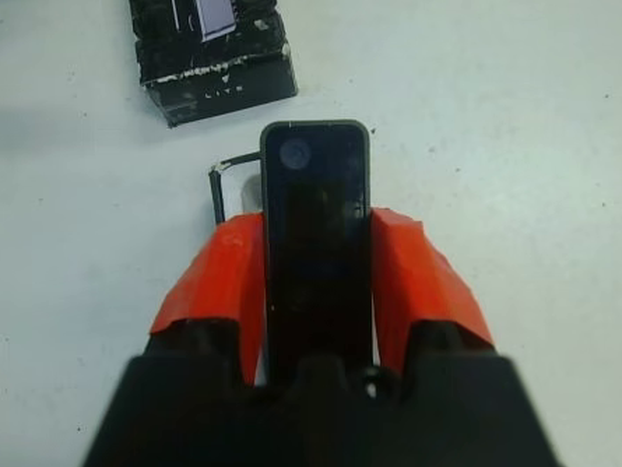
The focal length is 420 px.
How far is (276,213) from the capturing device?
115 mm

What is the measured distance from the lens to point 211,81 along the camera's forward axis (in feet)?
0.519

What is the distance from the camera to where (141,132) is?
0.179 m

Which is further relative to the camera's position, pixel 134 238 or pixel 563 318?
pixel 134 238

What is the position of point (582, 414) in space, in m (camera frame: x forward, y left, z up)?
(0.131, -0.088, -0.059)

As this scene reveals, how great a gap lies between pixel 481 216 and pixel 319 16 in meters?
0.111

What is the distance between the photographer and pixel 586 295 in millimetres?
142

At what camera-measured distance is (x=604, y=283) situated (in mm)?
143

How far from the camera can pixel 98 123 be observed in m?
0.182

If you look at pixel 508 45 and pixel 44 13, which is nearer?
pixel 508 45

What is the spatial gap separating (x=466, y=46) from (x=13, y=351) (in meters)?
0.216

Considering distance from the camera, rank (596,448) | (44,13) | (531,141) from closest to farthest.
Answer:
(596,448) → (531,141) → (44,13)

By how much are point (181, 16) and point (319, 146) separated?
9.0cm

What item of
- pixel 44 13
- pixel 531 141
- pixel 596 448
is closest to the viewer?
pixel 596 448

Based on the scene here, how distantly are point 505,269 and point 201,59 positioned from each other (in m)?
0.132

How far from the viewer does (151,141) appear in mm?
177

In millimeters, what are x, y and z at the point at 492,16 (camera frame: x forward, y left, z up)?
(178, -76, 90)

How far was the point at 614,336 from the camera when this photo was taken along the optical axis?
5.40 inches

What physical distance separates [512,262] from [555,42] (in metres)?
0.094

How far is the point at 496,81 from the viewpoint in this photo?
16.9 cm

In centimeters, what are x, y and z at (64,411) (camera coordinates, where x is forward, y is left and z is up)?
(14.8, 8.9, -6.5)

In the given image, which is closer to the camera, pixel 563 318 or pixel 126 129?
pixel 563 318

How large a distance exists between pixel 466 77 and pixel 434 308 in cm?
12.8
